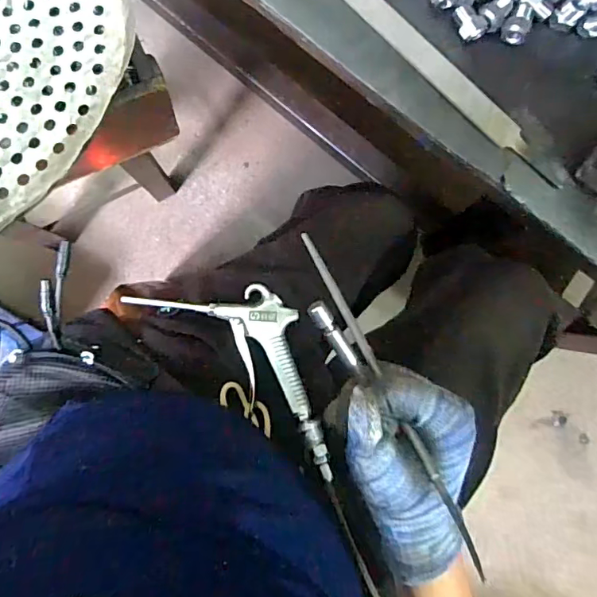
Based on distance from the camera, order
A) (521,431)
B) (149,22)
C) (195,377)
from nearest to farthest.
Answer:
(195,377)
(149,22)
(521,431)

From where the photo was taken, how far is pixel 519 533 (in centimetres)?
105.1

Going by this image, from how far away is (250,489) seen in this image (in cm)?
35.4

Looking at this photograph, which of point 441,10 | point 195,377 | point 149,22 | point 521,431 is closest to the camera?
point 441,10

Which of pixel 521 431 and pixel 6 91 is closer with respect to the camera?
pixel 6 91

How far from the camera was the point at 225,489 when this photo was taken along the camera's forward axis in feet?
1.13

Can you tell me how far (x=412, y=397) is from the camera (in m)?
0.29

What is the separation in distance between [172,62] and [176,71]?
0.74 inches

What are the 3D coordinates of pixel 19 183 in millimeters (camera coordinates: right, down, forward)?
(-242, -102, 398)

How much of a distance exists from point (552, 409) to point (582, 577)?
28.1 centimetres

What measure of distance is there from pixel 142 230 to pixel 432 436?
777 millimetres

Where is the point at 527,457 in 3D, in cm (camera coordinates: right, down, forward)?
(42.8, 27.9, 103.5)

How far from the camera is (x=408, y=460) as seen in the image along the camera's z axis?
0.28m

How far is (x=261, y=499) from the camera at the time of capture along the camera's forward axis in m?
0.35

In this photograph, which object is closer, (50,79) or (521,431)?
(50,79)

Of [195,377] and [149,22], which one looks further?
[149,22]

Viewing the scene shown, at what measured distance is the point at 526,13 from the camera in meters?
0.38

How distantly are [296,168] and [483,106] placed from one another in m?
0.60

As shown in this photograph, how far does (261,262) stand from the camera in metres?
0.52

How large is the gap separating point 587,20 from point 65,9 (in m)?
0.47

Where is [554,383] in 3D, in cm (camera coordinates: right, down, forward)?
(50.9, 15.1, 106.8)

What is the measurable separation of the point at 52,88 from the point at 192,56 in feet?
1.99

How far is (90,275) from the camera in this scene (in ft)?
2.98
